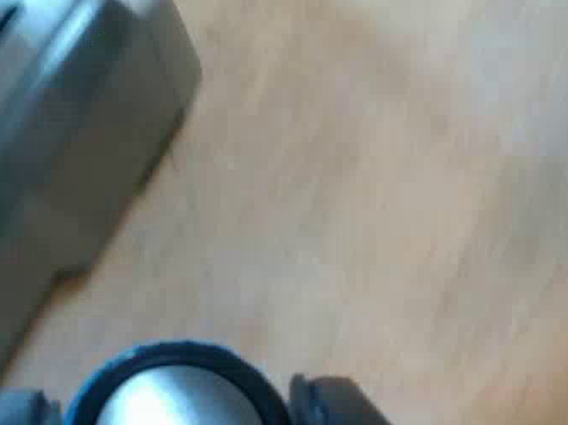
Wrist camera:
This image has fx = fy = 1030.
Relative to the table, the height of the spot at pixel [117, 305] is 0.0 cm.
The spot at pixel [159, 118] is 2.3 cm above the table.
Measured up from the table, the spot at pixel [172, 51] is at 3.4 cm.
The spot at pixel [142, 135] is 2.4 cm above the table.
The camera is 23.5 cm above the table.
